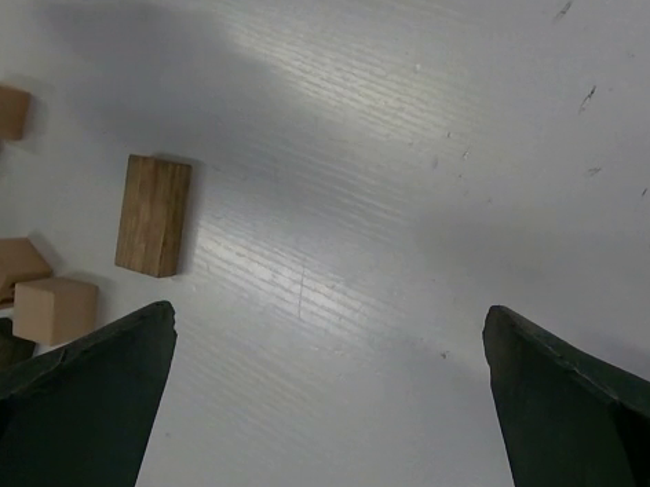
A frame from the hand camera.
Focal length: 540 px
estimated 3D distance, pixel (x=375, y=259) to the rectangle at (x=154, y=215)	11.4cm
depth reading for the rectangle at (x=154, y=215)	27.5cm
range to pixel (x=362, y=428)	25.4cm
